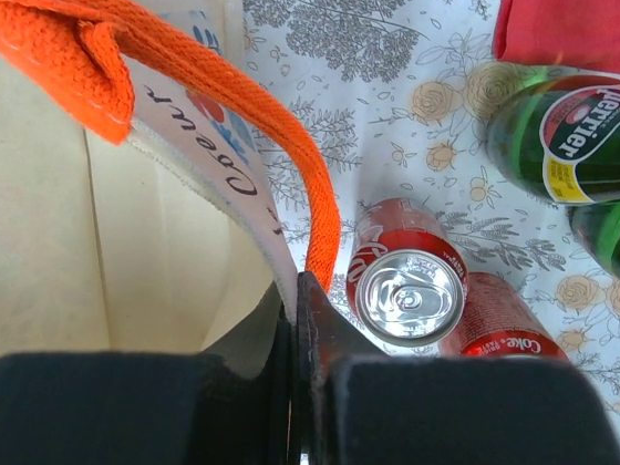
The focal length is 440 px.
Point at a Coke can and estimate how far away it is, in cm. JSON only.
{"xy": [406, 278], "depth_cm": 21.8}
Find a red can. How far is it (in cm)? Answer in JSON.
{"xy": [497, 326], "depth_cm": 23.7}
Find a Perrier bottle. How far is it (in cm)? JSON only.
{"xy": [568, 140], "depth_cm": 18.7}
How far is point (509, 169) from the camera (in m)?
0.247
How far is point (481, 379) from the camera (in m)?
0.033
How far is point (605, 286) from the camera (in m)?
0.314
